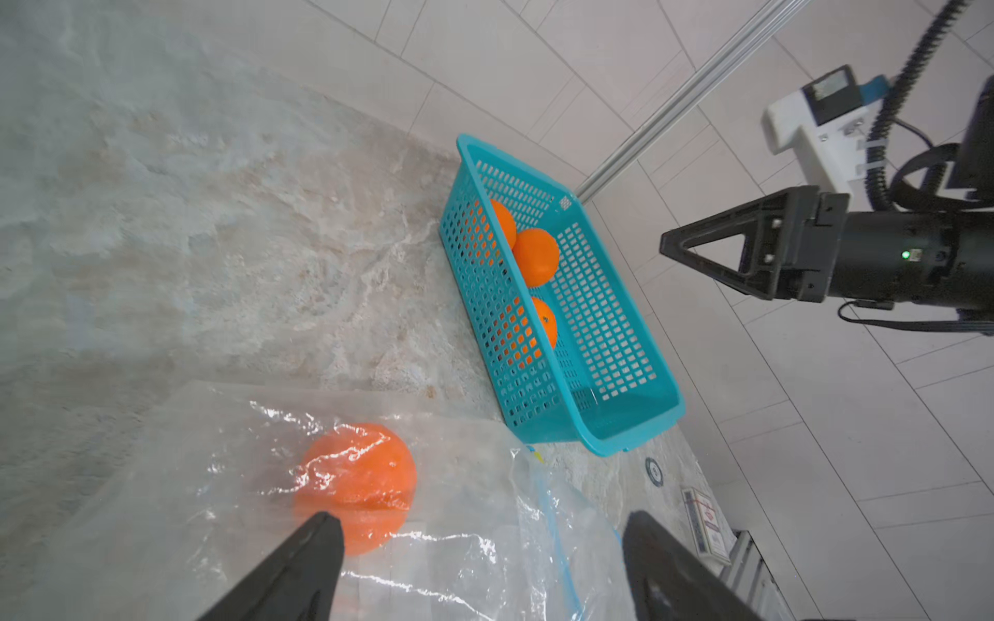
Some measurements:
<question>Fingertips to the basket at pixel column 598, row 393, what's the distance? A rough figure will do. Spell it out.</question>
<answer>forty-five centimetres</answer>
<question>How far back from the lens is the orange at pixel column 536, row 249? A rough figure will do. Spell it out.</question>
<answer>forty-six centimetres</answer>
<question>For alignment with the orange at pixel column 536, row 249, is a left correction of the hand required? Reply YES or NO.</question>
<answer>NO</answer>
